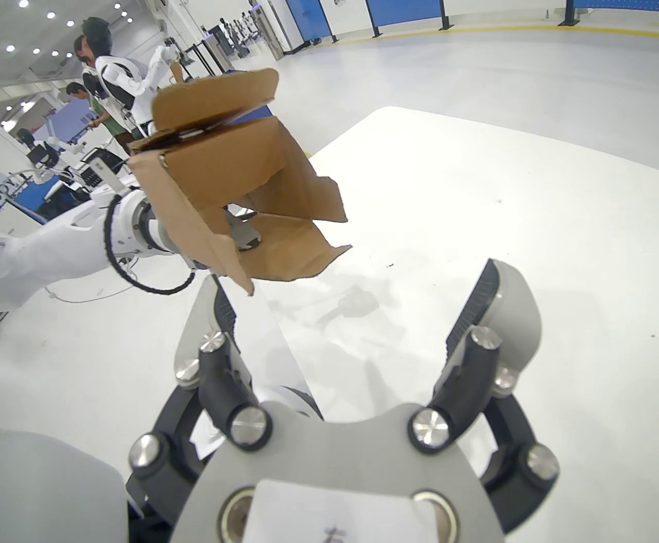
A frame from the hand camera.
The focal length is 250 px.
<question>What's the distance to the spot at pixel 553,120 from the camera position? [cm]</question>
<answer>~137.0 cm.</answer>
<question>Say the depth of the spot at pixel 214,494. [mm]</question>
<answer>~46 mm.</answer>
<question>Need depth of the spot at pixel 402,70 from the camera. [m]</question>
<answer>~2.643 m.</answer>
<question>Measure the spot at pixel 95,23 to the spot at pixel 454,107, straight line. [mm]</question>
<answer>~2528 mm.</answer>
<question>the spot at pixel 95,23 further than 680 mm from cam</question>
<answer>Yes.</answer>
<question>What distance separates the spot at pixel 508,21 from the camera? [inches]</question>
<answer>~97.6 in.</answer>
